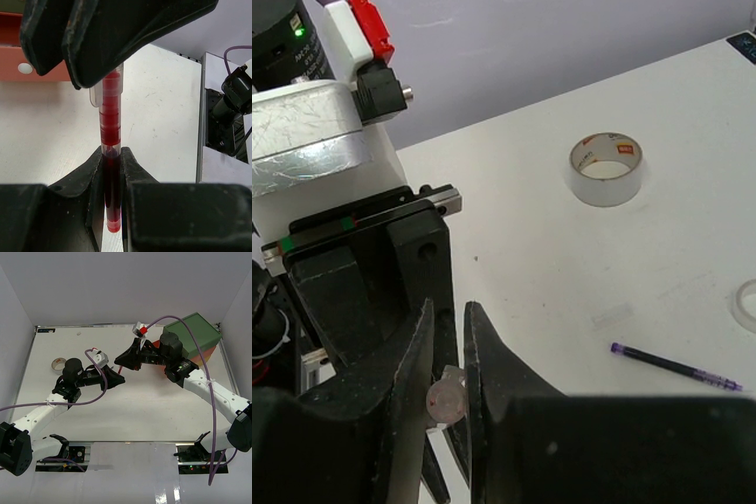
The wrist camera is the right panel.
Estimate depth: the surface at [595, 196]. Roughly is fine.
22 inches
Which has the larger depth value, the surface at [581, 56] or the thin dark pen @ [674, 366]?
the surface at [581, 56]
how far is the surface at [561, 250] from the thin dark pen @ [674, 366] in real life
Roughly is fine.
7 inches
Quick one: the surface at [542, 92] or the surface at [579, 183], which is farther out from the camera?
the surface at [542, 92]
